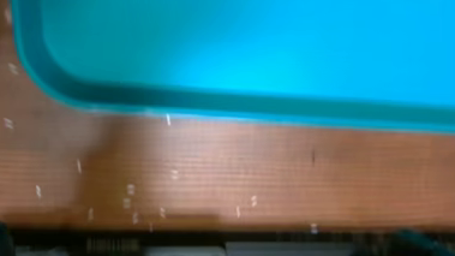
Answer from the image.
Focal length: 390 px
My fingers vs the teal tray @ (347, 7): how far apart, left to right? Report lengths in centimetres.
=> 10.1 centimetres to the right.
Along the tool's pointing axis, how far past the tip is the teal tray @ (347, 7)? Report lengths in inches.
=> 7.8 inches.
